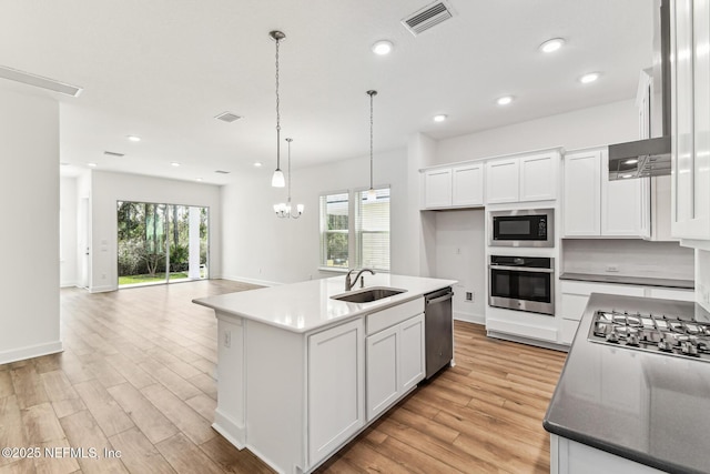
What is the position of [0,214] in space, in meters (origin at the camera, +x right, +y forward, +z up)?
(-3.84, 3.43, 0.24)

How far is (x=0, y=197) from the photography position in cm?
343

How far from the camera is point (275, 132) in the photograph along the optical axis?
493cm

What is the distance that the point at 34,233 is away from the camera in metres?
3.65

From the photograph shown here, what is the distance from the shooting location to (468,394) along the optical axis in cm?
280

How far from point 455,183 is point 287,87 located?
8.58ft

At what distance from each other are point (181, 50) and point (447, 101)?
282cm

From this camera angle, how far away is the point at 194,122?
4.46 metres

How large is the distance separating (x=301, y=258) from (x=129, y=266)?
4.63 metres

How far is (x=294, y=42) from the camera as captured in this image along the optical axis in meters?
2.61

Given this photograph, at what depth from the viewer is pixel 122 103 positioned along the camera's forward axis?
382cm

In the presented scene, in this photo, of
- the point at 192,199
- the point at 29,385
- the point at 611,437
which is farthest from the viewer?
the point at 192,199

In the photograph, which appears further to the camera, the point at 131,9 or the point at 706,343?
the point at 131,9

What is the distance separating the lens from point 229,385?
2.23 metres

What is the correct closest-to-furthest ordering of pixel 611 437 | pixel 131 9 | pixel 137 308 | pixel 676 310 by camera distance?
pixel 611 437 < pixel 676 310 < pixel 131 9 < pixel 137 308

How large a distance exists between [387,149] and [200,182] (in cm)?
622

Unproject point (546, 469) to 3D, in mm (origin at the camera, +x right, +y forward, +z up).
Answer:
(1146, 1897, -1389)

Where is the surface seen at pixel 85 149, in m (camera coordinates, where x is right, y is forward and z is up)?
(-4.89, 5.76, 1.59)

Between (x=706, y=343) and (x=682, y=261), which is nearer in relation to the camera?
(x=706, y=343)

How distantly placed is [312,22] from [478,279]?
409 centimetres

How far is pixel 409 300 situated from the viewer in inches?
106

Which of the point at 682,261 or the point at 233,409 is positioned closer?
the point at 233,409

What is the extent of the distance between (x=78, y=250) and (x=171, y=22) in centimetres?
877
